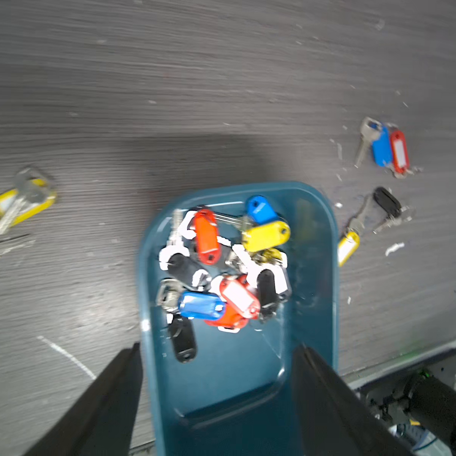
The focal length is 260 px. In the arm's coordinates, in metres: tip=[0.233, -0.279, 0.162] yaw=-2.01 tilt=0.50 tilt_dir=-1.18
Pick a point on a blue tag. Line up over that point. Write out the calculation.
Blue tag: at (204, 306)
Spot straight below the gripper: (155, 265)
Error right in the picture ≈ 0.043 m
Error up in the picture ≈ -0.040 m
Picture right, in the arm's axes = (cos(yaw), sin(yaw)) = (cos(-2.01), sin(-2.01)) = (-0.425, -0.905)
Picture up, in the arm's axes = (-sin(yaw), cos(yaw)) = (0.905, -0.425)
Move = error right * picture right + error up * picture up = 0.043 * (-0.425, -0.905) + (-0.040) * (0.905, -0.425) = (-0.054, -0.022) m
Target = tip + move = (0.233, -0.279) + (-0.054, -0.022) = (0.179, -0.301) m
Length of the move = sqrt((-0.054)^2 + (-0.022)^2) = 0.058 m
Lined up before the move (within 0.02 m)? 0.058 >= 0.02, so no
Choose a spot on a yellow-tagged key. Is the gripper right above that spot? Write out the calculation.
Yellow-tagged key: at (265, 236)
Spot straight below the gripper: (155, 265)
Error right in the picture ≈ 0.105 m
Error up in the picture ≈ 0.019 m
Picture right, in the arm's axes = (cos(yaw), sin(yaw)) = (cos(-2.01), sin(-2.01)) = (-0.425, -0.905)
Picture up, in the arm's axes = (-sin(yaw), cos(yaw)) = (0.905, -0.425)
Move = error right * picture right + error up * picture up = 0.105 * (-0.425, -0.905) + 0.019 * (0.905, -0.425) = (-0.027, -0.103) m
Target = tip + move = (0.233, -0.279) + (-0.027, -0.103) = (0.206, -0.382) m
Length of the move = sqrt((-0.027)^2 + (-0.103)^2) = 0.106 m
Lined up (within 0.02 m)? 0.106 >= 0.02, so no
